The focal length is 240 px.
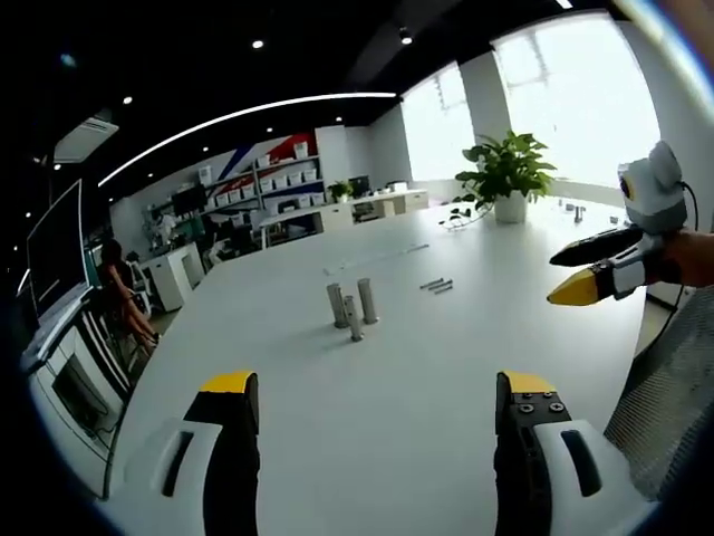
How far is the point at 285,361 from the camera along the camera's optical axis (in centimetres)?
28.0

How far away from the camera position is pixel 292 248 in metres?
0.936

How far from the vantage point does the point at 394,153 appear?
4551mm

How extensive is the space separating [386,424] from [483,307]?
0.226 metres

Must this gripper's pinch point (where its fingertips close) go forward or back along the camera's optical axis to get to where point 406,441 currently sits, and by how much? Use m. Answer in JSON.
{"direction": "forward", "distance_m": 0.042}

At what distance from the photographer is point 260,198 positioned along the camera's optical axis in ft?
14.471

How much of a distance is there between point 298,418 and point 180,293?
3305mm

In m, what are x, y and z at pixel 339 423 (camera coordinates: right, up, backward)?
(-0.029, -0.139, -0.185)

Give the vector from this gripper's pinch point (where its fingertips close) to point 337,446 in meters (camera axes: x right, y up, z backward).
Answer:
(-0.033, -0.089, -0.046)

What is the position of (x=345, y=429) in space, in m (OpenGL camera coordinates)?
(-0.024, -0.140, -0.178)

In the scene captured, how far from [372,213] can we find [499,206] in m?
3.662

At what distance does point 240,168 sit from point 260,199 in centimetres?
100.5

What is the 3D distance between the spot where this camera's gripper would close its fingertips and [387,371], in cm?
13.9

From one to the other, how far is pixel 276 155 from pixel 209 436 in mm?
5572

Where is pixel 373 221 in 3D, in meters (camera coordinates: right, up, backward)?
(0.008, 0.262, -1.200)

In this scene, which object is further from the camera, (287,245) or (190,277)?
(190,277)

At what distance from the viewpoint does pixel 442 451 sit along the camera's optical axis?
0.141 meters

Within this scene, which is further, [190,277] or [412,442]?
[190,277]

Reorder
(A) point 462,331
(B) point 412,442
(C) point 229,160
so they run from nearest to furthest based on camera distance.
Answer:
(B) point 412,442 < (A) point 462,331 < (C) point 229,160

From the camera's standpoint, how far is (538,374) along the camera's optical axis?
18.3 cm

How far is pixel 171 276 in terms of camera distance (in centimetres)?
228.9

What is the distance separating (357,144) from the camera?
5093mm

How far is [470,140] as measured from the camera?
2.711m

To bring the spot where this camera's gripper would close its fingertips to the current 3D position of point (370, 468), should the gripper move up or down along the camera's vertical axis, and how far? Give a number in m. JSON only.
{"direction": "down", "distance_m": 0.094}

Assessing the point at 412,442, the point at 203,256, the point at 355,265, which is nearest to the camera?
the point at 412,442

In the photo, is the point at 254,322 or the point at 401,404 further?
the point at 254,322

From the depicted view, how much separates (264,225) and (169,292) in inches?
66.10
